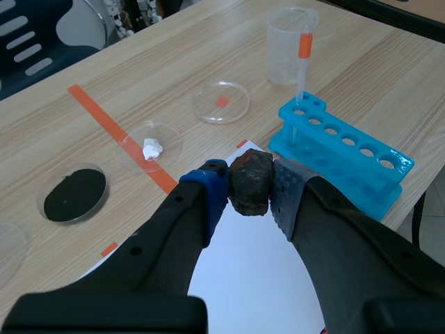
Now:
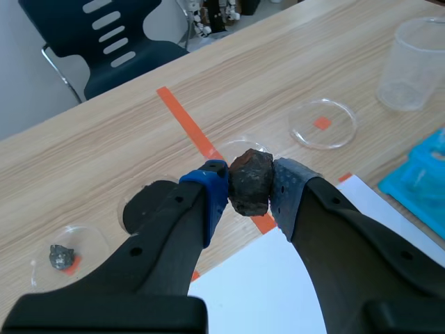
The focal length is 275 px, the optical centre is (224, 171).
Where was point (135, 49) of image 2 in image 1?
[51, 55]
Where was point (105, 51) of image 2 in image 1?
[16, 59]
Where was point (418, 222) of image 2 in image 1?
hidden
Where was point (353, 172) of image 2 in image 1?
[248, 138]
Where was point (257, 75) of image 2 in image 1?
[164, 66]
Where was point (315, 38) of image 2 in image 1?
[215, 31]
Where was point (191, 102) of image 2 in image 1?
[103, 96]
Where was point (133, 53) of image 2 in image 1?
[50, 60]
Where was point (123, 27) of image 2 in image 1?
[33, 33]
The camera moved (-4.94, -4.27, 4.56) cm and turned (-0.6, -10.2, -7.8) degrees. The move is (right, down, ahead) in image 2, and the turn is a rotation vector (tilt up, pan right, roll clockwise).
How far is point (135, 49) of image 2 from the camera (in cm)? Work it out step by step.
Match in image 1: (51, 55)
Lens distortion: small
Corrected for the turn = (51, 55) rotated by (0.6, 10.2, 7.8) degrees = (128, 44)
Parallax in x = 128 - 135 = -7 px, too small to triangulate
Estimated depth ≈ 112.1 cm
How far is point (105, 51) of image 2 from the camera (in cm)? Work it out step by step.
Match in image 1: (16, 59)
Lens distortion: small
Corrected for the turn = (16, 59) rotated by (0.6, 10.2, 7.8) degrees = (99, 46)
Parallax in x = 99 - 105 = -6 px, too small to triangulate
Estimated depth ≈ 104.4 cm
